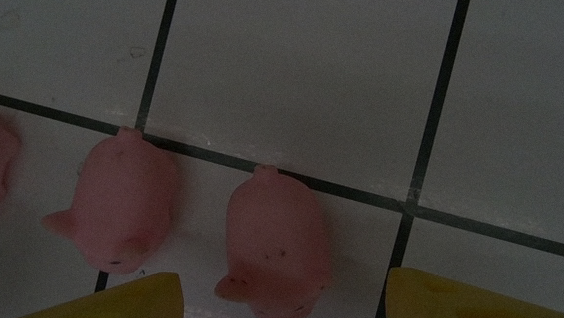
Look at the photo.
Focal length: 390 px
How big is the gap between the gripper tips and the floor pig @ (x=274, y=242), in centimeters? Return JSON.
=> {"value_cm": 1.8}
